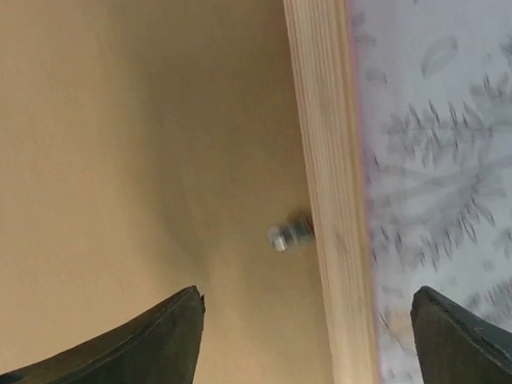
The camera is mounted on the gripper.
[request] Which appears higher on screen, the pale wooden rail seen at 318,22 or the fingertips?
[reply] the pale wooden rail seen at 318,22
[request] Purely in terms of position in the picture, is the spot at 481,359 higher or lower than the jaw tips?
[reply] lower
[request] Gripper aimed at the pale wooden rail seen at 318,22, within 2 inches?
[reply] no
